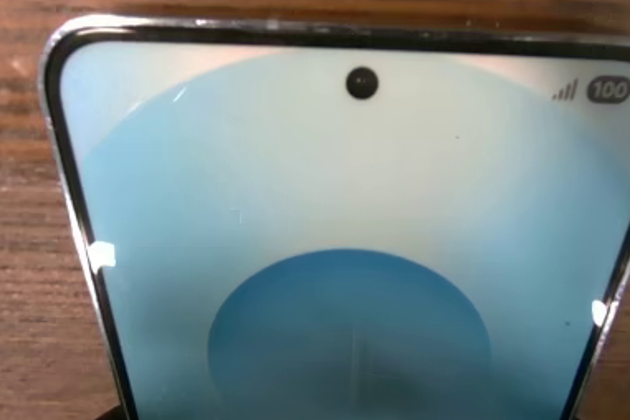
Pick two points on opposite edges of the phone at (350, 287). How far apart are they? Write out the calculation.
Physical size ≈ 7.4 cm
Opposite edges: (84, 276), (619, 300)
Size in pixels = √((619 - 84)² + (300 - 276)²) = 536 px
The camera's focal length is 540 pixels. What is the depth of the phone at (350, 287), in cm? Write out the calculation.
Distance = focal length · physical size / size in pixels = 540 · 7.4 / 536 = 7.5 cm
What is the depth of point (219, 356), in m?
0.078
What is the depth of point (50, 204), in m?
0.078
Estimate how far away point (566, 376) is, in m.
0.079
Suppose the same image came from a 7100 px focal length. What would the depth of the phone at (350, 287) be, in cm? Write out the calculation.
Distance = focal length · physical size / size in pixels = 7100 · 7.4 / 536 = 98.0 cm
